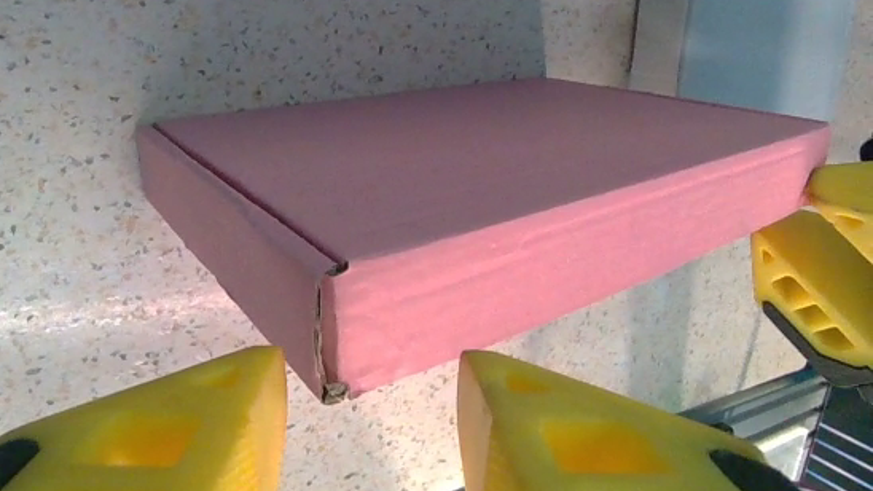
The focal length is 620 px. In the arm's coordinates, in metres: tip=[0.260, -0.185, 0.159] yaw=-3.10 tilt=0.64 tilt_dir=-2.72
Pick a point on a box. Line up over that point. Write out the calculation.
Box: pixel (397, 233)
Where the gripper would land: (289, 310)
Gap right in the image ≈ 0.020 m
Gap up in the image ≈ 0.011 m
Image right, in the arm's axes = (cos(yaw), sin(yaw)) = (cos(-3.10), sin(-3.10)) = (-0.999, -0.042)
Image up, in the arm's axes = (-sin(yaw), cos(yaw)) = (0.042, -0.999)
Move = gap right × image right + gap up × image up = 0.020 × (-0.999, -0.042) + 0.011 × (0.042, -0.999) = (-0.020, -0.012) m
New position = tip + move = (0.260, -0.185) + (-0.020, -0.012) = (0.240, -0.197) m
Length of the move = √((-0.020)² + (-0.012)²) = 0.023 m
Lined up already (within 0.02 m)? 0.023 ≥ 0.02, so no
